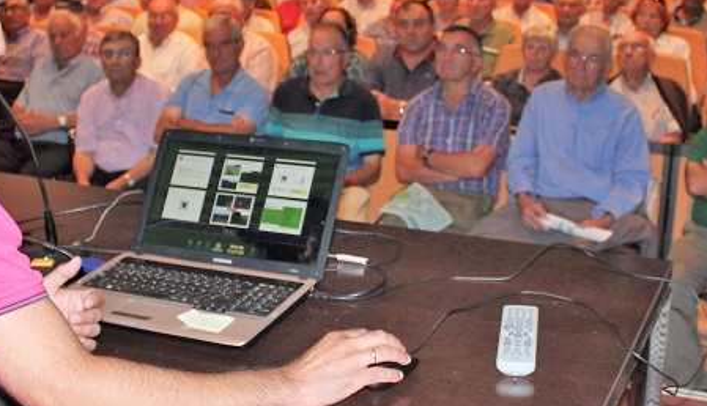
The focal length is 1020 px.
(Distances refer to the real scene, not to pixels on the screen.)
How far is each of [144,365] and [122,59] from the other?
3.42 m

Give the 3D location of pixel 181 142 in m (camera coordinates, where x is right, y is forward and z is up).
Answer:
(-0.37, 2.18, 0.13)

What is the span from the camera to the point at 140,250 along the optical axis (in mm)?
2118

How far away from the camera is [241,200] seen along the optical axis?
6.85ft

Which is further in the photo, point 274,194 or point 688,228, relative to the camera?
point 688,228

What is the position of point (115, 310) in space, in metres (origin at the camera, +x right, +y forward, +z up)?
(-0.43, 1.83, -0.19)

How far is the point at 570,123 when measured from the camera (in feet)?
12.9

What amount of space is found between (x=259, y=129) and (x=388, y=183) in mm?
629

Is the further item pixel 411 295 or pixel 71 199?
pixel 71 199

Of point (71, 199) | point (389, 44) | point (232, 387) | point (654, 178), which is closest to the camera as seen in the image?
point (232, 387)

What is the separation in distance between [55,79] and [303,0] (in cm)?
221

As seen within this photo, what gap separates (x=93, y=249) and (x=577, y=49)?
2338 millimetres

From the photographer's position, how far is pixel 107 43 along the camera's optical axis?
463 centimetres

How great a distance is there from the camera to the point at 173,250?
209 centimetres

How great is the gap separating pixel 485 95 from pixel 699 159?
877mm

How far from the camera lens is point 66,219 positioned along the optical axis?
2.45 m

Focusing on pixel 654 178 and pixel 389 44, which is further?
pixel 389 44

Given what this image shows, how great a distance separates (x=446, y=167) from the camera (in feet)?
13.3

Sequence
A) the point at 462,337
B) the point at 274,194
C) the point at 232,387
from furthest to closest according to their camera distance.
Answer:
the point at 274,194
the point at 462,337
the point at 232,387

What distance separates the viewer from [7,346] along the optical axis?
124 centimetres

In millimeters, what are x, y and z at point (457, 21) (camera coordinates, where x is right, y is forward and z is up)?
(688, 6722, 1204)

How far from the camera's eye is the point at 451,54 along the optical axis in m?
4.11

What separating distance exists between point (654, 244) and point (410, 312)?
216 centimetres
